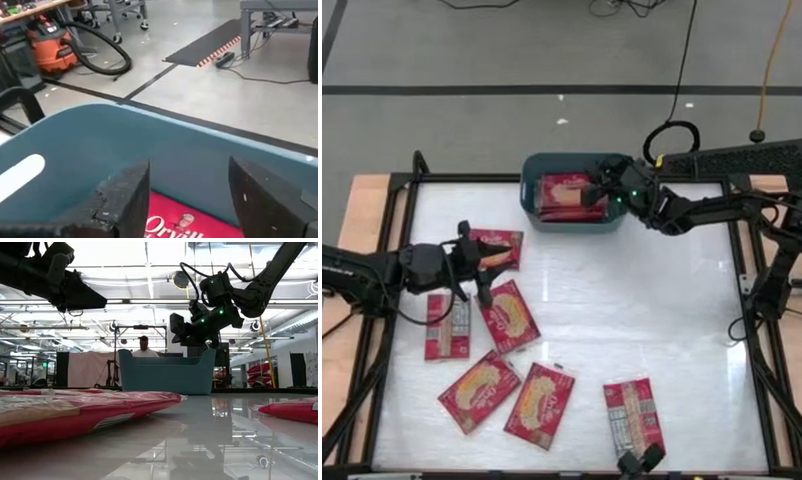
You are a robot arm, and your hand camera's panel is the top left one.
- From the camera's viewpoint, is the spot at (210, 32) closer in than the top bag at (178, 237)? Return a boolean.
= false
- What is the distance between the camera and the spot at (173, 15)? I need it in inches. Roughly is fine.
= 152
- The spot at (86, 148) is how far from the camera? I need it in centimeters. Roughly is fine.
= 25
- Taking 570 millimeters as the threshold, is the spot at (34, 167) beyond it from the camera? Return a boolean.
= false
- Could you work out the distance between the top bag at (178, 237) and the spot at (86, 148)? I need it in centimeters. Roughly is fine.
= 11
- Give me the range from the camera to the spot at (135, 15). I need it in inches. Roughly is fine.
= 159
